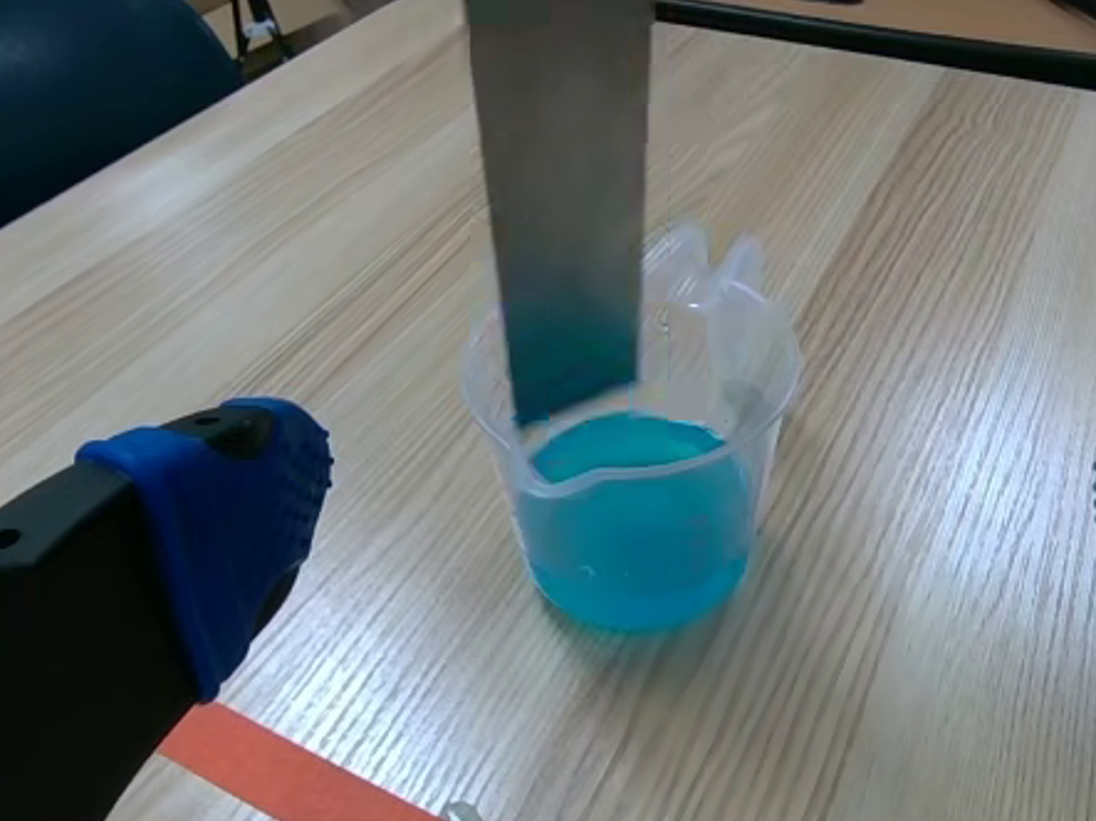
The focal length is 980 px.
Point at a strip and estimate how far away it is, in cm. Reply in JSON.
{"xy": [560, 181], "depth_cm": 22.5}
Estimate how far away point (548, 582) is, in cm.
29.8
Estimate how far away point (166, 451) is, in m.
0.087
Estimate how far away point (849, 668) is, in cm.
29.3
